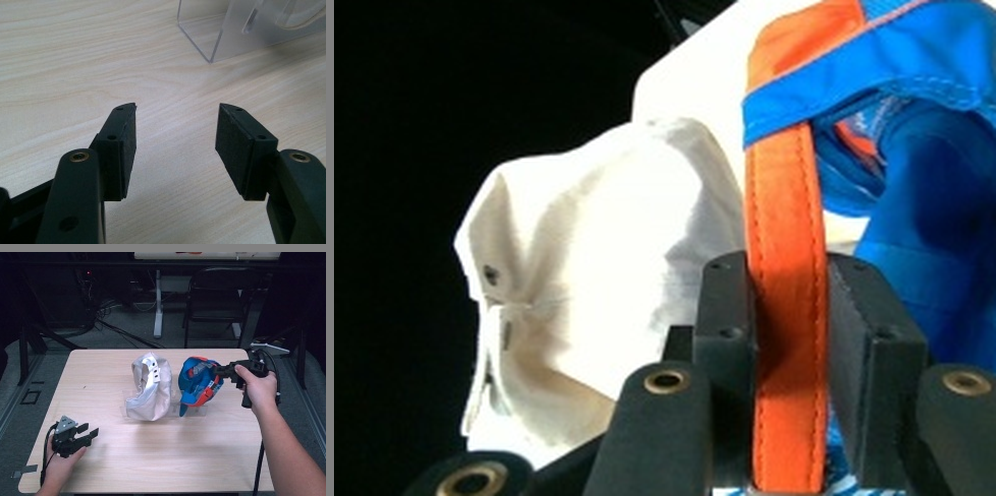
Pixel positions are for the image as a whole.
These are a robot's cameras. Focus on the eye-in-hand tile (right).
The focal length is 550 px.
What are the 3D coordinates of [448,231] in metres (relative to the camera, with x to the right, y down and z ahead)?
(-0.495, -0.036, 1.343)

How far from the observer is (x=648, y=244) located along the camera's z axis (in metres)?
0.245

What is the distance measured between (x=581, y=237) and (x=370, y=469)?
120.4 centimetres

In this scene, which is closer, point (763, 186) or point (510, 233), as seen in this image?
point (763, 186)

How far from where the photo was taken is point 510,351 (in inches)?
9.54

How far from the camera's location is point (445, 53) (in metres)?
1.379

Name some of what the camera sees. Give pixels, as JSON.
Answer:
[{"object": "blue cap", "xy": [950, 138]}]

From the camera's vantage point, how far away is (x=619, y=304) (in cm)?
24.6

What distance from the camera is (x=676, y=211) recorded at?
247 millimetres

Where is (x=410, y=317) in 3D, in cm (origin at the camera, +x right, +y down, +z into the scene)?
(-55.4, 15.4, 128.3)

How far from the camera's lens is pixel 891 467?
0.251ft

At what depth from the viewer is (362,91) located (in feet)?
4.179

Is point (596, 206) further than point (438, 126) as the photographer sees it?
No

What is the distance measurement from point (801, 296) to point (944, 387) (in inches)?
1.55

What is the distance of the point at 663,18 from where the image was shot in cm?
174.0

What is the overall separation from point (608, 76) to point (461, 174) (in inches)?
20.63

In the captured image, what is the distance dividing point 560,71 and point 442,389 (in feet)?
2.850

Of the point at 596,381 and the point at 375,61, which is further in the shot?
the point at 375,61
